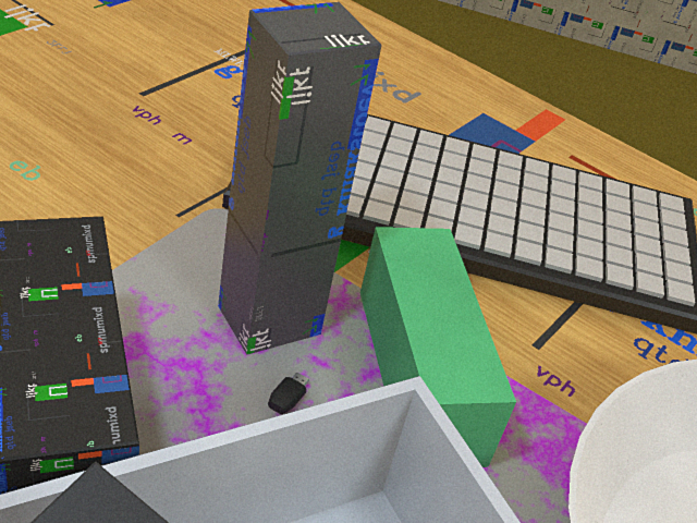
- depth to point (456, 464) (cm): 37
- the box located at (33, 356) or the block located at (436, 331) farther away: block
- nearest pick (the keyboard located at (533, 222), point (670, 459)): point (670, 459)
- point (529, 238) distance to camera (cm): 58
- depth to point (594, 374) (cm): 53
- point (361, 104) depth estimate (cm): 41
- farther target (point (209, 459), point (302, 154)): point (302, 154)
